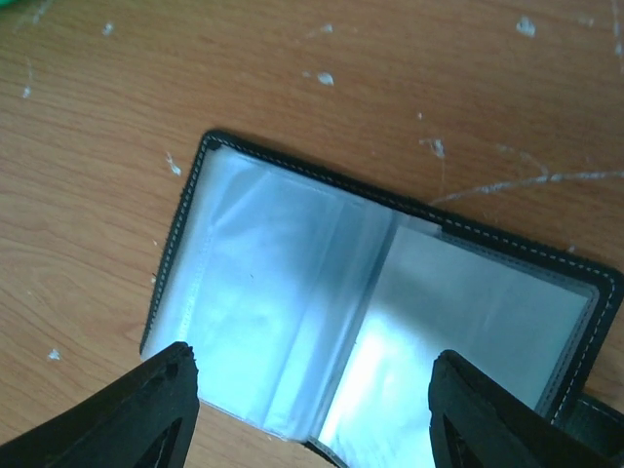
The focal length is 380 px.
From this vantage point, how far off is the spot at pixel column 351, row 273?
13.4 cm.
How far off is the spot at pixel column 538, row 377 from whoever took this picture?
11.0 cm.
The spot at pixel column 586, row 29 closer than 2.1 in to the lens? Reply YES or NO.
NO.
